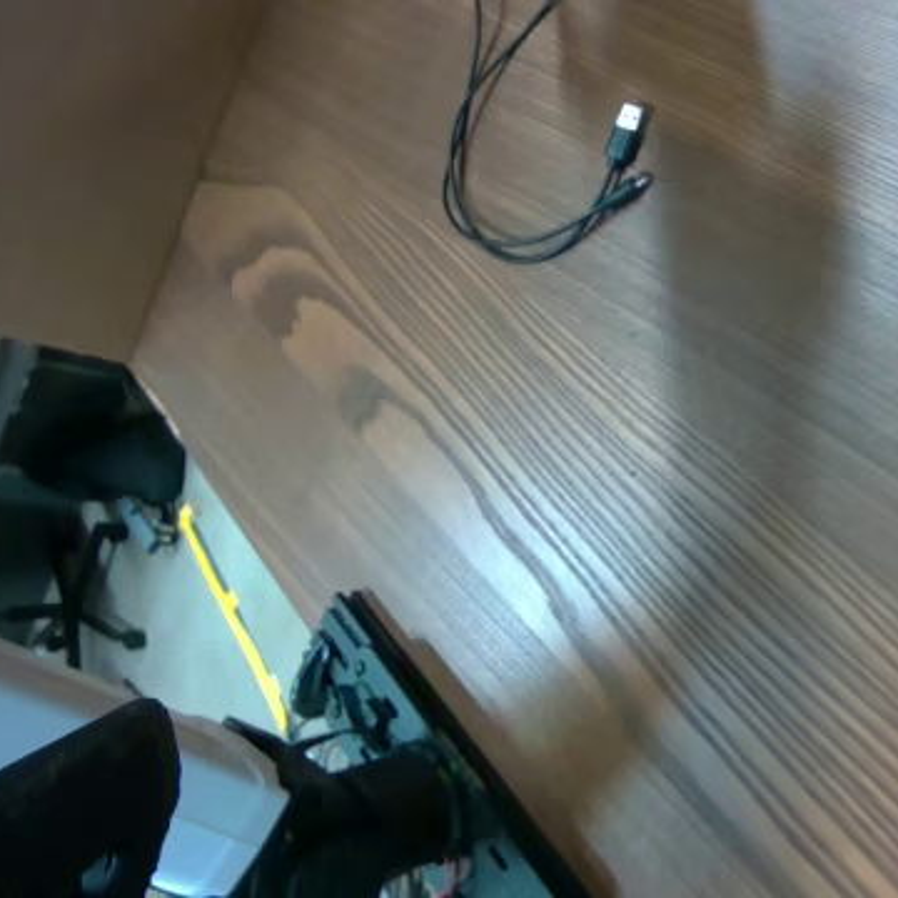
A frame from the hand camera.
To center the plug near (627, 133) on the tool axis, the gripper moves 1 in right and 2 in up.
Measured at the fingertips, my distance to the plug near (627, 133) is 16 in.
